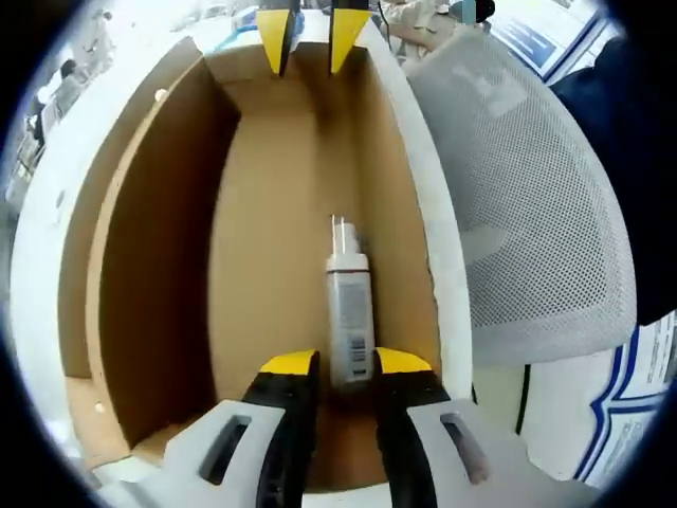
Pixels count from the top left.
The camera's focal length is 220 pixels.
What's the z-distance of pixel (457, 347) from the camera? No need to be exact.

Depth: 169 millimetres.

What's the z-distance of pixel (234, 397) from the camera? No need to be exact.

Depth: 124 millimetres.

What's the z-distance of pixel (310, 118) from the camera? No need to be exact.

Depth: 204 millimetres.

